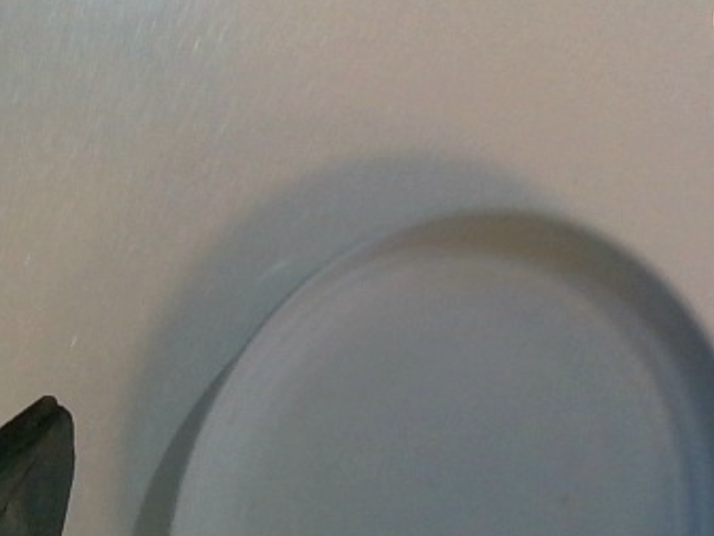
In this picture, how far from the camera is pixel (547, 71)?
The camera is 11.9 inches from pixel (547, 71).
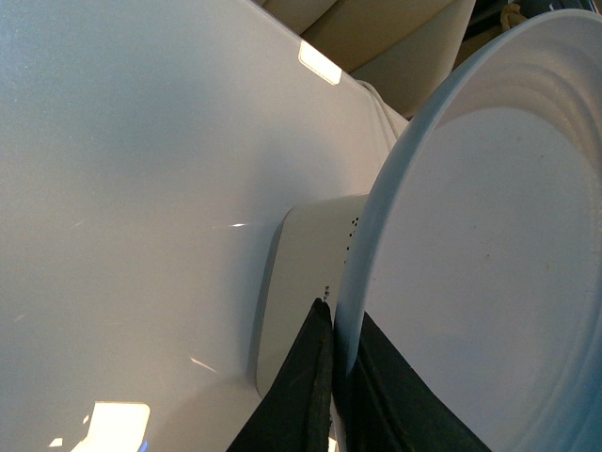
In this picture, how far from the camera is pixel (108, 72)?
The camera is 14.6 inches from pixel (108, 72).
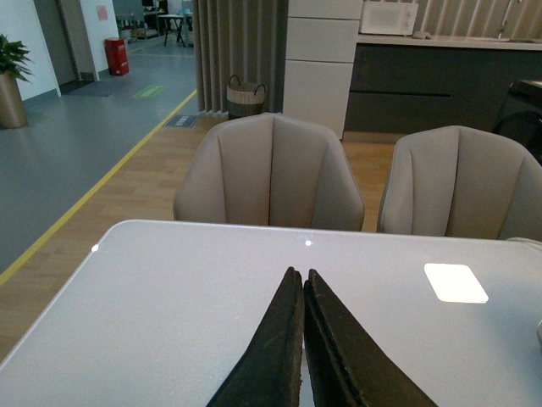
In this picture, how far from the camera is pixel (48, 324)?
The camera is 20.3 inches from pixel (48, 324).
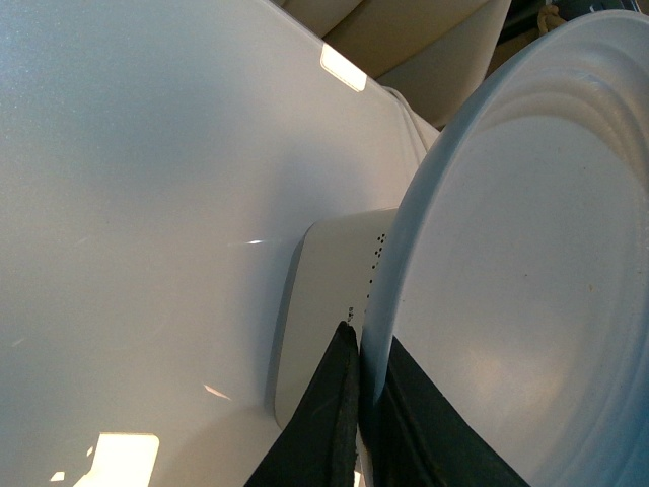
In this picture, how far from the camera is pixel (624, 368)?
The camera is 7.3 inches from pixel (624, 368).
